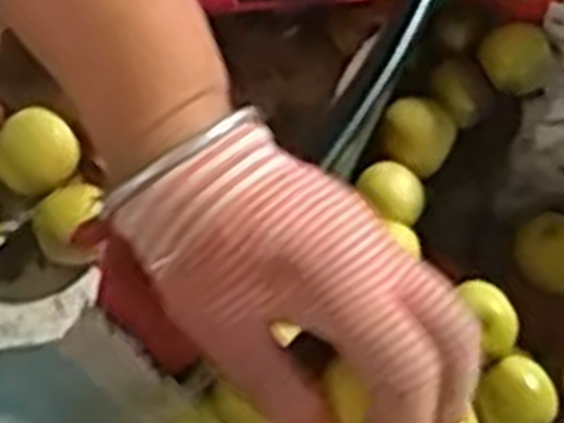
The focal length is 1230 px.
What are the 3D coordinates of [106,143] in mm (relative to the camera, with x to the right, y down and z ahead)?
(-59, -23, 409)

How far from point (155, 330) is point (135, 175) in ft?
0.214

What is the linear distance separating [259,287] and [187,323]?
0.030m

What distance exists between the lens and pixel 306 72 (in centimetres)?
60.0

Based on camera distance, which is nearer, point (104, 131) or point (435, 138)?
point (104, 131)

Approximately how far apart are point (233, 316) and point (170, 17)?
0.334 feet

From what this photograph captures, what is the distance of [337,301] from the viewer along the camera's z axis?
0.384m

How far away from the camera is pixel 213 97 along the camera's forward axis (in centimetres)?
41.8

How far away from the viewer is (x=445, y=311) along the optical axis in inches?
15.80

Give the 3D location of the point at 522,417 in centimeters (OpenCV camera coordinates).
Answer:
(9.5, 8.1, 49.6)

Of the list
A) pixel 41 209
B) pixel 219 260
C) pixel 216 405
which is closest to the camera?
pixel 219 260

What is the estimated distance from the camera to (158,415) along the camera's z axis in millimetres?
444

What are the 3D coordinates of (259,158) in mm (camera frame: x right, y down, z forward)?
(-8, -18, 413)

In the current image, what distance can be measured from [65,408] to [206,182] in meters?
0.094

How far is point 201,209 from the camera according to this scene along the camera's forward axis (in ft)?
1.291

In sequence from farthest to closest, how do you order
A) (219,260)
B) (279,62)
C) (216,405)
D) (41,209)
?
(279,62)
(41,209)
(216,405)
(219,260)

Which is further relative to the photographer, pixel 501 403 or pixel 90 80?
pixel 501 403

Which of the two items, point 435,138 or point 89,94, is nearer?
point 89,94

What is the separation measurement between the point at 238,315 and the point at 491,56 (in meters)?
0.223

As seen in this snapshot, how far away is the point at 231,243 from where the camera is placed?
15.40 inches

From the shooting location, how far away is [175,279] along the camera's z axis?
1.324 feet

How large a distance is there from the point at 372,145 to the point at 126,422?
0.177 meters

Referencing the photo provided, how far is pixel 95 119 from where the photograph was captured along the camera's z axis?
1.340 feet
